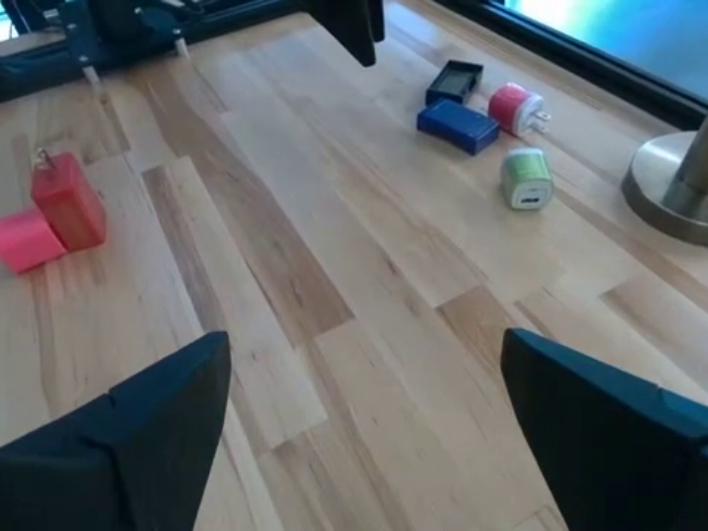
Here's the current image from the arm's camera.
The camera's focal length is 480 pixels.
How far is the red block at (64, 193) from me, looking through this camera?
Around 0.325 metres
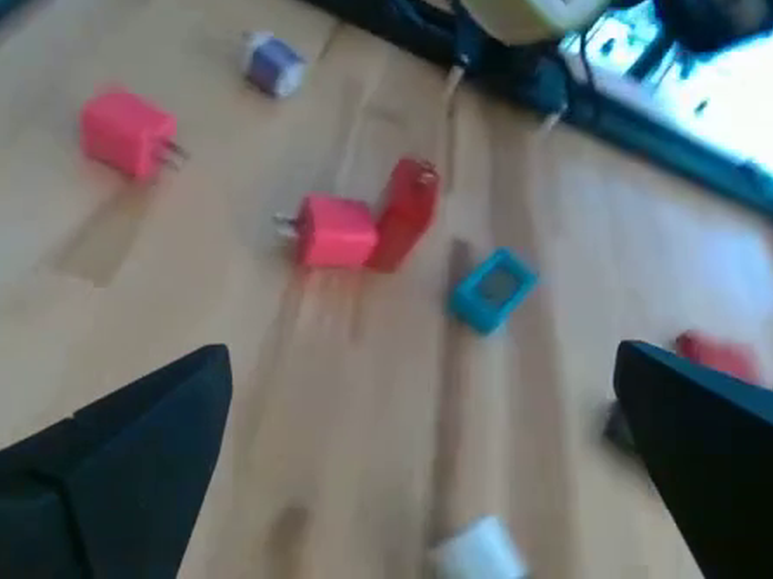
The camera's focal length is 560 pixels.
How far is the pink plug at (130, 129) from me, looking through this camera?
Around 0.297 metres
